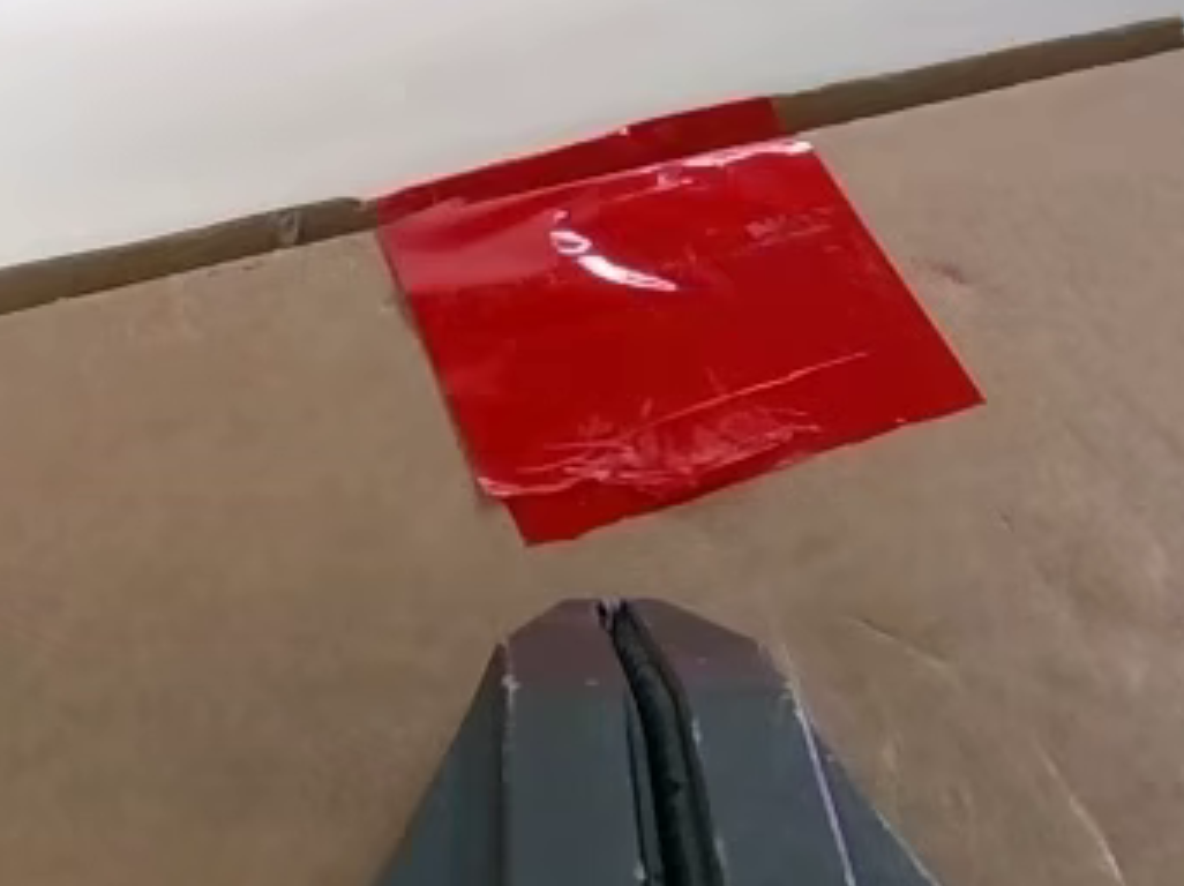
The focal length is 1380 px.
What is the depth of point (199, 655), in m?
0.106
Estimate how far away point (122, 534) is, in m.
0.113
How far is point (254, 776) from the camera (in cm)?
9.9
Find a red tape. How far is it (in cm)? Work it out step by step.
Location: (666, 354)
Opposite edges: (439, 381), (874, 238)
Size in the image = √((874 − 439)² + (381 − 238)²) = 458 px
Physical size ≈ 4.3 cm
Distance = focal length × physical size / size in the image = 1380 × 4.3 / 458 = 13.0 cm
